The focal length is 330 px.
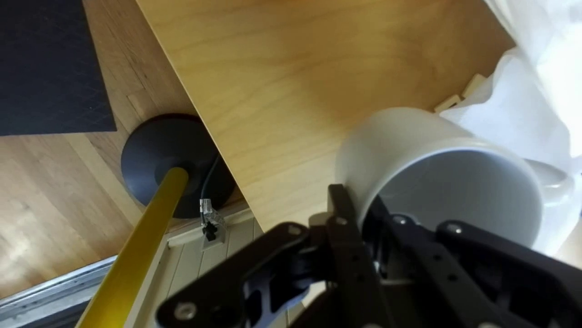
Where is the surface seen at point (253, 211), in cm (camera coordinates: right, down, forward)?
(-3.2, 3.8, 27.3)

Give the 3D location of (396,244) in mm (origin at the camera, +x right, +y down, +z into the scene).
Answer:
(35, 27, 113)

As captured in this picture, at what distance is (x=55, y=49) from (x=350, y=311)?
1.085 meters

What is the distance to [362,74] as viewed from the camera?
234 mm

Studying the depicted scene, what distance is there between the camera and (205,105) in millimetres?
232

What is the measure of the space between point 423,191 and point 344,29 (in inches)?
4.63

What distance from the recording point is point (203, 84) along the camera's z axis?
0.741 ft

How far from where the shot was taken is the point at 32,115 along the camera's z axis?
3.133 feet

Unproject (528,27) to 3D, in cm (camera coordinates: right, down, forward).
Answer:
(13.1, -7.7, 18.6)

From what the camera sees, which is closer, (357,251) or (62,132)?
(357,251)

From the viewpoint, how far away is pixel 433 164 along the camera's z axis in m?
0.210

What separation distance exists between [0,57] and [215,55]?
994 mm

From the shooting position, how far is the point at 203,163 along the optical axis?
101.6 centimetres

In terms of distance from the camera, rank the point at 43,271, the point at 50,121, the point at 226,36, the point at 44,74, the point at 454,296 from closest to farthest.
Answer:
the point at 454,296
the point at 226,36
the point at 44,74
the point at 50,121
the point at 43,271

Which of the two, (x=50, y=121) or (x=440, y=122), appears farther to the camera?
(x=50, y=121)

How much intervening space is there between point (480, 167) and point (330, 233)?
108 millimetres

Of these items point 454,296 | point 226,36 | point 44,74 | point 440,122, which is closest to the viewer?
point 454,296

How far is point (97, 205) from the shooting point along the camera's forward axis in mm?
1116

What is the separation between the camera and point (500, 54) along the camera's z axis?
0.779 ft

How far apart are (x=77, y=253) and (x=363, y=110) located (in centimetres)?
131.5

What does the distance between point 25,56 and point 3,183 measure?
437 mm

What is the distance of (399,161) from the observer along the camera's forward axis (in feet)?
0.455
